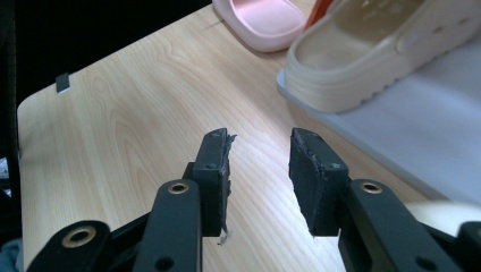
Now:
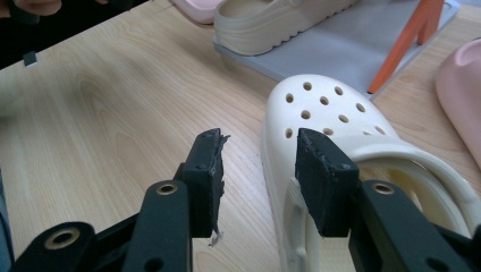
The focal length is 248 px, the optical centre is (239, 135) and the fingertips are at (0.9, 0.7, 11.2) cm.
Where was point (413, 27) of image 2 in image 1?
out of view
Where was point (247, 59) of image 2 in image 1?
[327, 118]
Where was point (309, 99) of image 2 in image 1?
out of view
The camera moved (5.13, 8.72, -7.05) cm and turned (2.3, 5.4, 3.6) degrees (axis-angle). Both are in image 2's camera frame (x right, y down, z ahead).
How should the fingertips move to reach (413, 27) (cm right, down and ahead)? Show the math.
Match in image 1: out of view, so can't triangulate
Estimated depth ≈ 22.3 cm
Right of the camera ≈ 15.8 cm
Down from the camera ≈ -9.9 cm
From the fingertips = (right, down, depth) − fingertips = (15.8, -9.9, 22.3) − (0.9, 0.7, 11.2) = (14.9, -10.6, 11.1) cm
Between the fingers? no
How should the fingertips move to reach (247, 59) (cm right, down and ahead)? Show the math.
Match in image 1: (327, 118)
Lens distortion: small
Without the rotation = (327, 118) rotated by (-2.3, -5.4, -3.6) degrees = (300, 124)
Shift in y = 124 − 59 = 65 px
Pixels from centre = 124 − 135 = -11 px
Depth = (focal length × move down − pixels from centre × move ahead) / shift = (248 × 8.72 − (-11) × (-7.05)) / 65 = (2162.56 − 77.55) / 65 = 2085.01 / 65 = 32.1 cm
Right of the camera = (x − centre x) × depth / focal length = (247 − 239) × 32.1 / 248 = 1.0 cm
Down from the camera = (y − centre y) × depth / focal length = (59 − 135) × 32.1 / 248 = -9.8 cm
From the fingertips = (right, down, depth) − fingertips = (1.0, -9.8, 32.1) − (0.9, 0.7, 11.2) = (0.1, -10.5, 20.9) cm
Between the fingers? no
